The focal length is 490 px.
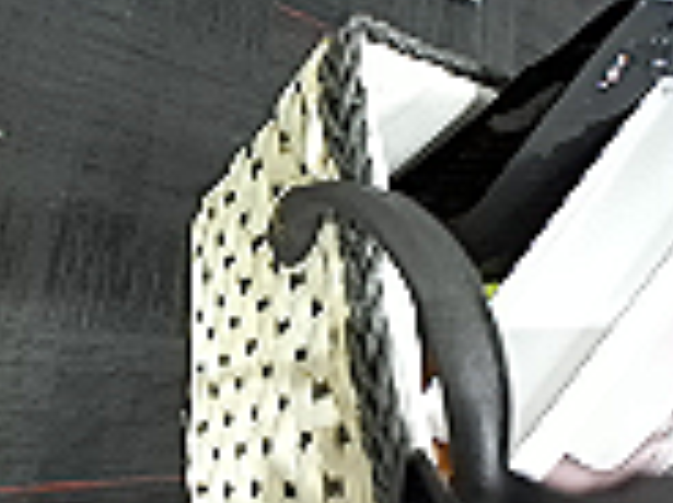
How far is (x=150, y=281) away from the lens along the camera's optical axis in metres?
0.69

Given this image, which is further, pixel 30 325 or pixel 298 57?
pixel 298 57

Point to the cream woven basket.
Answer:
(265, 390)

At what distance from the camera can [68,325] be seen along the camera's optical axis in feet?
2.07

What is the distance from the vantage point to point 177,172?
73.7 cm

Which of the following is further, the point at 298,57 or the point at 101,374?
the point at 298,57

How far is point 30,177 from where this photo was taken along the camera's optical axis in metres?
0.63

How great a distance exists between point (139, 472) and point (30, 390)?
175 mm

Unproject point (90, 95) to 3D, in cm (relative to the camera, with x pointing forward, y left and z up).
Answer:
(68.6, 33.8, 21.4)

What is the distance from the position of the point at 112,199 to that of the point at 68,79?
17.0 centimetres

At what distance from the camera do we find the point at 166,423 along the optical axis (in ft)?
2.22

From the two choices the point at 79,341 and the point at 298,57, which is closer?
the point at 79,341

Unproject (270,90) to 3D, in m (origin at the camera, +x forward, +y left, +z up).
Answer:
(0.845, 0.111, 0.275)

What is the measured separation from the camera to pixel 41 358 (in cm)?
61.1

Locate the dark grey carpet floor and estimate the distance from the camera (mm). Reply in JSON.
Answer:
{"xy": [35, 243], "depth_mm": 626}

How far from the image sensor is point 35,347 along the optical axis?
60.9 cm

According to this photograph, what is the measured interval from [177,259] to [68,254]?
0.459 feet

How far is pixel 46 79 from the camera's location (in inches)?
25.97

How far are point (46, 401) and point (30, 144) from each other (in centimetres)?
32.6
